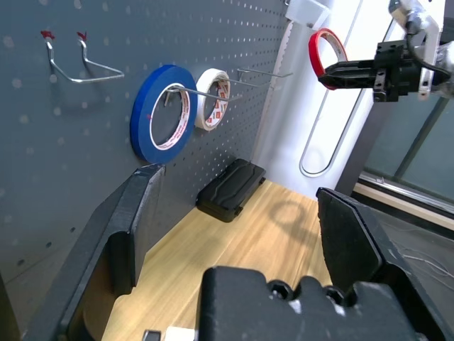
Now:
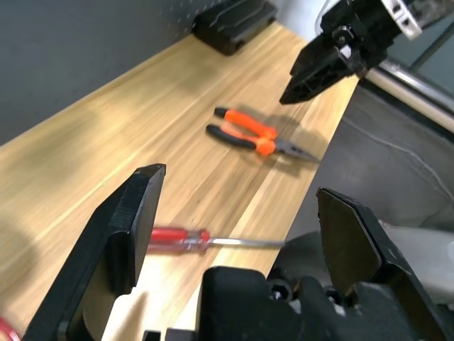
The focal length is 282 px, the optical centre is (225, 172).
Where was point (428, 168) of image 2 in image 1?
[452, 275]
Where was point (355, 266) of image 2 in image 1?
on the gripper
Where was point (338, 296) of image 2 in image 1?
on the gripper
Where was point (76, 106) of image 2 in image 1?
hidden
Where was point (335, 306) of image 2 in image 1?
on the gripper
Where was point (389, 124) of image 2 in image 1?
[394, 234]
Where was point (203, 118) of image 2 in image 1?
hidden
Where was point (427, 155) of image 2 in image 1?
[445, 261]
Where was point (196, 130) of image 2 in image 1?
hidden
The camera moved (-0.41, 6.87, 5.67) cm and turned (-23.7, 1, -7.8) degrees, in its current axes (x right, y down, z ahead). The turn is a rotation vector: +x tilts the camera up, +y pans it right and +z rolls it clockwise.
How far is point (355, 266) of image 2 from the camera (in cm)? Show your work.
Same point in image 1: it moves with the camera, so can't triangulate
Estimated depth ≈ 9.2 cm
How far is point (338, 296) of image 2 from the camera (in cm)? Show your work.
Same point in image 1: it moves with the camera, so can't triangulate
Estimated depth ≈ 6.7 cm
